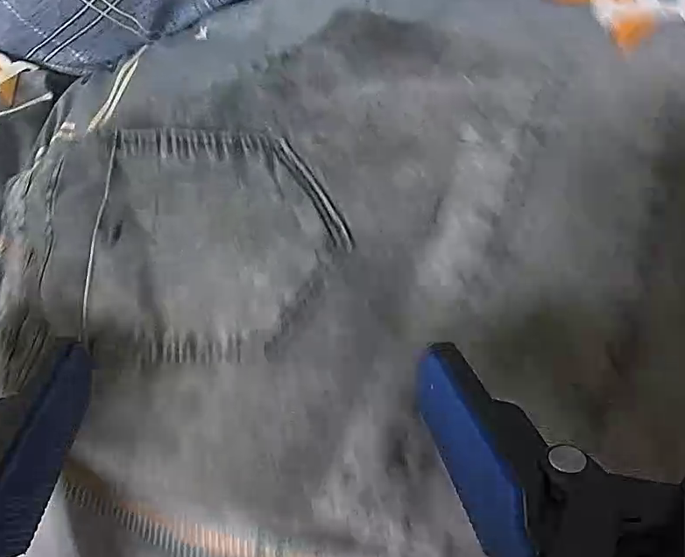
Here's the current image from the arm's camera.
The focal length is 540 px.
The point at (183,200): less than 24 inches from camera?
yes
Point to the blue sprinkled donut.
I can't tell, because I don't see any blue sprinkled donut.
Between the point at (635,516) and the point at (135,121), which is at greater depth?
That's the point at (135,121).
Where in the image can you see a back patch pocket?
(207,248)
